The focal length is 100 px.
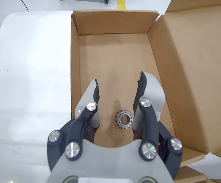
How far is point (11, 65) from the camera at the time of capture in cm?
23.9

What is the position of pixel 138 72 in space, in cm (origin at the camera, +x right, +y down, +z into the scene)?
(6.9, -4.6, 24.6)

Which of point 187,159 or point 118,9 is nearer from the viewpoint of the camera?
point 187,159

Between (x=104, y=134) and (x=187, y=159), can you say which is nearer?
(x=187, y=159)

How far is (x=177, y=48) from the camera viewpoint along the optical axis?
0.630ft

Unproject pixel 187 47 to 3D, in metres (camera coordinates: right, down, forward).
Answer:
(0.161, -0.091, 0.188)

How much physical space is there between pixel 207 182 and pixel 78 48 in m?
0.351

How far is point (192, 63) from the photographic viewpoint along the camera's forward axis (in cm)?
18.1

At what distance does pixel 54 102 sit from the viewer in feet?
0.742

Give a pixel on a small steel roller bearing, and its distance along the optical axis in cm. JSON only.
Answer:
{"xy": [124, 120], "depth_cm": 21.8}

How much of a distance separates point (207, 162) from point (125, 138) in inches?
7.87

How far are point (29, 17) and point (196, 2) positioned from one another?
17.68 inches

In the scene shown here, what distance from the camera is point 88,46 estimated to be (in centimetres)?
25.4

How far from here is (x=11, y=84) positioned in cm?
23.0

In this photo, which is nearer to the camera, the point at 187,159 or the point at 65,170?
the point at 65,170

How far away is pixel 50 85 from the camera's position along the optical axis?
0.768ft

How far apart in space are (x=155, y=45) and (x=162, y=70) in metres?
0.073

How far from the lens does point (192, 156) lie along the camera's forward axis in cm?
15.7
